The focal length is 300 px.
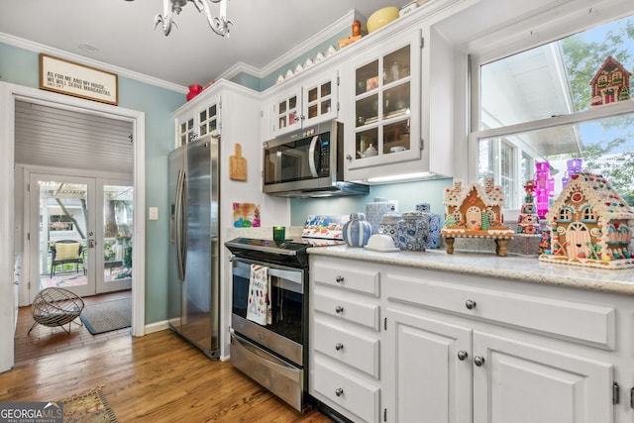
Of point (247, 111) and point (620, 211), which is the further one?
point (247, 111)

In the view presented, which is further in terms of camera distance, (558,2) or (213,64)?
(213,64)

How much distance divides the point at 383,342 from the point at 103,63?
3332mm

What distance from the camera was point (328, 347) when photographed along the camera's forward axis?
1612 millimetres

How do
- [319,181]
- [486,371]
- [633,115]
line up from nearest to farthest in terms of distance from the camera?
1. [486,371]
2. [633,115]
3. [319,181]

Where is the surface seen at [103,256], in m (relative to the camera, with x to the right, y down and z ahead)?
(-3.45, 0.72, 4.80)

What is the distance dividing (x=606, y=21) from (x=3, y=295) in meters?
4.12

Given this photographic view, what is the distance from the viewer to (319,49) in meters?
2.44

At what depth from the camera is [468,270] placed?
1082 mm

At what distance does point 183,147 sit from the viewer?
2750mm

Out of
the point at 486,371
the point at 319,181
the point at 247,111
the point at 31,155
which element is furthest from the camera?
the point at 31,155

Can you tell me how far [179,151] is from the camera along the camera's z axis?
2.83 meters

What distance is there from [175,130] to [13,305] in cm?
203

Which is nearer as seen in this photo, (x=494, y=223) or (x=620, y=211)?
(x=620, y=211)

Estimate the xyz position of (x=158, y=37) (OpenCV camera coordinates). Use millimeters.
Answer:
(-1262, -1384, 2357)

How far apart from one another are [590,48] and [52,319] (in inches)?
184

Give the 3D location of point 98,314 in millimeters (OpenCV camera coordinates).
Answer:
(-2701, 1274, 3672)

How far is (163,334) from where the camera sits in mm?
2969

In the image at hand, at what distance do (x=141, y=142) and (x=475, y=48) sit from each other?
9.72ft

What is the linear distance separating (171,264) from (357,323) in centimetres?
226

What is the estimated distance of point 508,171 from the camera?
169 cm

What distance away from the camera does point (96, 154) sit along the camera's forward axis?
4.18 meters

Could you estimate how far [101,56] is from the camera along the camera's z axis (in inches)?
105
